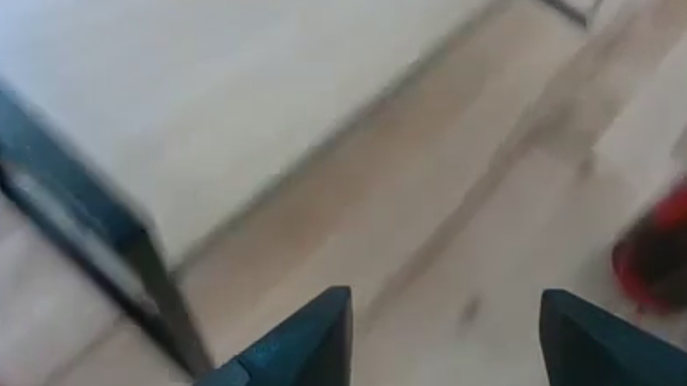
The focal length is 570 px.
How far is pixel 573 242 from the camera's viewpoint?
1.160 ft

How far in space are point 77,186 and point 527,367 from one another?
0.840 feet

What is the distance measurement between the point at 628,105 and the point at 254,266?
0.306 meters

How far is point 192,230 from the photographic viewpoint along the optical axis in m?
0.183

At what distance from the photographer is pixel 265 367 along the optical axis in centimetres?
7.2

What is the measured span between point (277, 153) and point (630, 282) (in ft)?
0.794

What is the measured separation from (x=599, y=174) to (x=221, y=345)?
27.4 centimetres

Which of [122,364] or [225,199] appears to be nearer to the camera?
[225,199]

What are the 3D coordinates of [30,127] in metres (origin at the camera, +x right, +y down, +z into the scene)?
(-0.083, -0.017, 0.159)

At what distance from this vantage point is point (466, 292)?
332 mm

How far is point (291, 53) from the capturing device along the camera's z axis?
0.740ft

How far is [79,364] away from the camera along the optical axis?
0.302 m

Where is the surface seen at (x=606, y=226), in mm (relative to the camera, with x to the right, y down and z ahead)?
(176, 23, 361)

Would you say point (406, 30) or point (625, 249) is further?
point (625, 249)

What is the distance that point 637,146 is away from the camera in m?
0.398

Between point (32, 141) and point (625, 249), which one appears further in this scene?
point (625, 249)

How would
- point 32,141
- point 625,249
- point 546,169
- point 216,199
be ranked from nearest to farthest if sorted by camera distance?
1. point 32,141
2. point 216,199
3. point 625,249
4. point 546,169

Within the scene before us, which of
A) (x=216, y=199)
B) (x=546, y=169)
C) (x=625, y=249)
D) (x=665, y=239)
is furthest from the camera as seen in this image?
(x=546, y=169)

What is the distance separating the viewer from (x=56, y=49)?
21.8 cm

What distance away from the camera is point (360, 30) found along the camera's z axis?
234 millimetres

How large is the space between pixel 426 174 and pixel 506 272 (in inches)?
3.28

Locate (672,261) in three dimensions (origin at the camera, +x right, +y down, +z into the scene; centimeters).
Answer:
(17.8, 3.7, 28.8)

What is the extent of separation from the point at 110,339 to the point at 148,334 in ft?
0.064
